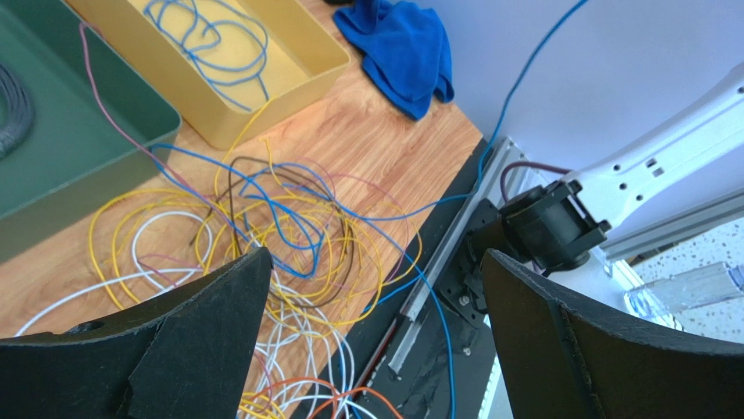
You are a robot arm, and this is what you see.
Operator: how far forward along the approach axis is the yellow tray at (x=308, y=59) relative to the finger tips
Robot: about 34.3 centimeters
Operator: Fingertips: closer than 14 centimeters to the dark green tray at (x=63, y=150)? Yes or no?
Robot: no
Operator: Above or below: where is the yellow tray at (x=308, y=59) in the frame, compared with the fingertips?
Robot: above
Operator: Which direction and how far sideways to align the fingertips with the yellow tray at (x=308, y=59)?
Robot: left 8.3 centimeters
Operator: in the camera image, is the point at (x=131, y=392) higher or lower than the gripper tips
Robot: lower
